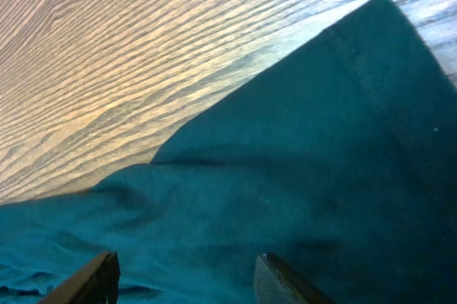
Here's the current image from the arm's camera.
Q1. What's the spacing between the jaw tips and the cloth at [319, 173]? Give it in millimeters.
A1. 74 mm

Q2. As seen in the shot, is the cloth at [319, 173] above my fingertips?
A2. yes

